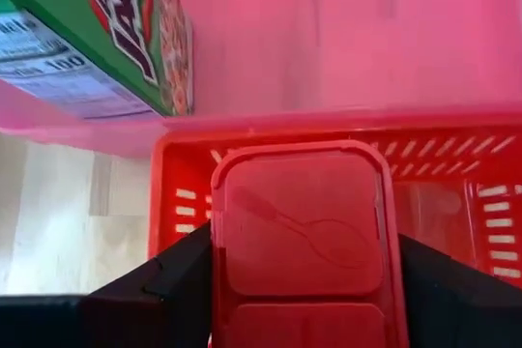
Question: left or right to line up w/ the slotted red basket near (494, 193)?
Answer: right

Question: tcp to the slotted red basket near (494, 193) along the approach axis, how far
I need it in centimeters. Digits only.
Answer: 3.1

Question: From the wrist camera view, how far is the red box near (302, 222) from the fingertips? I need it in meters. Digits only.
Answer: 0.033

